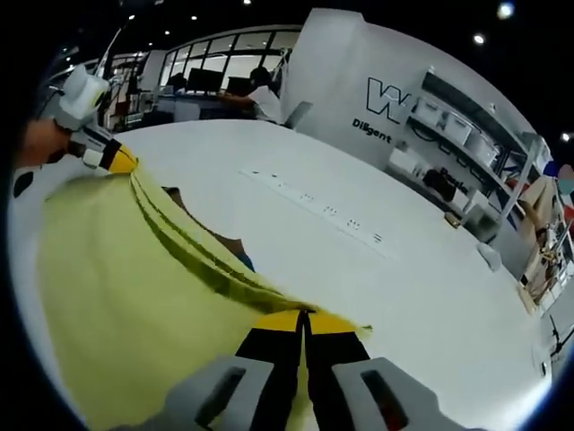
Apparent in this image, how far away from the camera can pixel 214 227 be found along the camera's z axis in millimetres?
184

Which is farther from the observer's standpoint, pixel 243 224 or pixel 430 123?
pixel 430 123

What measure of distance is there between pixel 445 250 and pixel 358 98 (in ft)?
7.601

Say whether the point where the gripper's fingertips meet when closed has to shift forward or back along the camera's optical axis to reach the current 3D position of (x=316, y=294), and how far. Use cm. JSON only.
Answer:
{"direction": "forward", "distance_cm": 3.1}

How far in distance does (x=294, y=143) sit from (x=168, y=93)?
323.7cm

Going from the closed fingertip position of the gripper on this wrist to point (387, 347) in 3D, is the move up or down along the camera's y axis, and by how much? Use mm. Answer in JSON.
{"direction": "down", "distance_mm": 52}

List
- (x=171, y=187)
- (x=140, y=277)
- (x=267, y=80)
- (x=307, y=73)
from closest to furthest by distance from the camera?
(x=140, y=277) < (x=171, y=187) < (x=267, y=80) < (x=307, y=73)

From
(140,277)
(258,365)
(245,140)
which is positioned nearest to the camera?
(258,365)

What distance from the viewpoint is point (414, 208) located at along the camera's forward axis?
48.7 cm

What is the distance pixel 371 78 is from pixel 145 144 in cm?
249.9

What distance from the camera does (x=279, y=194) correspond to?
0.281 m

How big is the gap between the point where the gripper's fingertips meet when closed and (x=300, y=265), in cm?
5.7

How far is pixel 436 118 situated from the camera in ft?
3.976

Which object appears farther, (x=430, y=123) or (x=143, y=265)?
(x=430, y=123)

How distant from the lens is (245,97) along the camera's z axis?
1.571 m

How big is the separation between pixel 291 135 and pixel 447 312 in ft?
2.575

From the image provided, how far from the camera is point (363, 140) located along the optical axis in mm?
2125

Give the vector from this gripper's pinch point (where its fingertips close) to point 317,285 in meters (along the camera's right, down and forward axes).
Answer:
(0.007, 0.000, 0.040)

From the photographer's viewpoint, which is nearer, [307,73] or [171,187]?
[171,187]

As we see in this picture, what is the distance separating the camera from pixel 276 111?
67.89 inches

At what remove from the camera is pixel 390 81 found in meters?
1.615

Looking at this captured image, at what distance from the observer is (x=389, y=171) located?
6.220 ft

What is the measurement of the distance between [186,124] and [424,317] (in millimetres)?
779

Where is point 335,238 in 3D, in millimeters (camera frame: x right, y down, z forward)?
(48, 16, 236)

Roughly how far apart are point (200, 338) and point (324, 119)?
2594 mm

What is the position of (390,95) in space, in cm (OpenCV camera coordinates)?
(113.3, -158.9, 171.3)

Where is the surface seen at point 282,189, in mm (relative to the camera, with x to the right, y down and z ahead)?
(-25, -56, 296)
